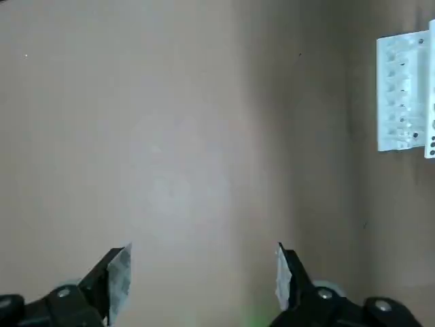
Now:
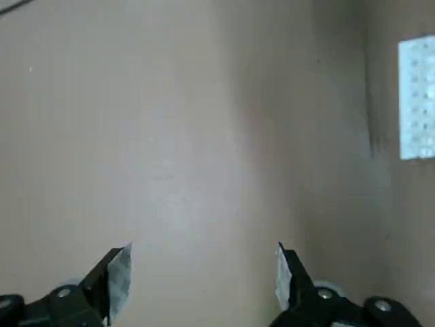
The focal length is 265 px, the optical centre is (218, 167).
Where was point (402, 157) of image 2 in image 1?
[379, 150]
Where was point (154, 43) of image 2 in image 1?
[144, 33]
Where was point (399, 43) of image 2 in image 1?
[378, 40]
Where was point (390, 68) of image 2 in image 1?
[369, 63]
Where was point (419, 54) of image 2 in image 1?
[395, 49]
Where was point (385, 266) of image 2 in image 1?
[362, 254]
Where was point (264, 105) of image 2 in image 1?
[247, 96]
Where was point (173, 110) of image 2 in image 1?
[161, 98]
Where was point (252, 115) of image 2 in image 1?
[236, 105]
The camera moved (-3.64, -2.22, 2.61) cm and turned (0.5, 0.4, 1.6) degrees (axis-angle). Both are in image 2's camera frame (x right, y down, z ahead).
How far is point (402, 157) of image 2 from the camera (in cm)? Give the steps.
Same point in image 1: (379, 150)
Lens distortion: small
Corrected for the turn = (379, 150) rotated by (-0.5, -0.4, -1.6) degrees = (376, 148)
Shift in x = 376 - 402 = -26 px
Pixels from centre = 376 - 218 = 158 px
Depth = (focal length × move right - pixels from centre × move ahead) / shift = (265 × (-3.64) - 158 × 2.61) / (-26) = (-964.6 - 412.38) / (-26) = -1376.98 / (-26) = 53.0 cm
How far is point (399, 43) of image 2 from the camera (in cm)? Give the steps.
Same point in image 1: (378, 40)
Lens distortion: small
Corrected for the turn = (378, 40) rotated by (-0.5, -0.4, -1.6) degrees = (371, 39)
Shift in x = 371 - 399 = -28 px
Pixels from centre = 371 - 218 = 153 px
Depth = (focal length × move right - pixels from centre × move ahead) / shift = (265 × (-3.64) - 153 × 2.61) / (-28) = (-964.6 - 399.33) / (-28) = -1363.93 / (-28) = 48.7 cm
